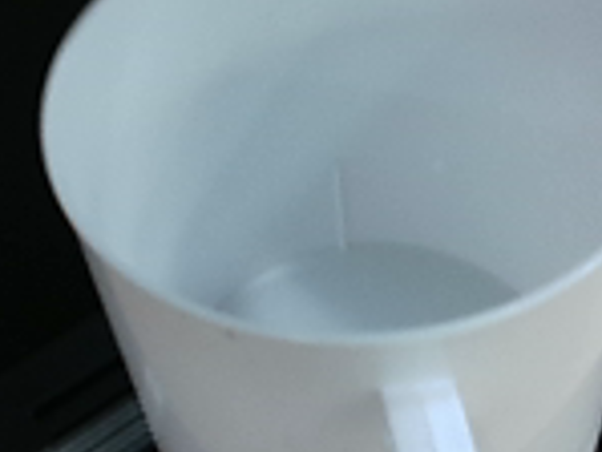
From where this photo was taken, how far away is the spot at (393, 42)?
Around 17.9cm
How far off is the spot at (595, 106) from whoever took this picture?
Around 16.4cm
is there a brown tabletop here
No
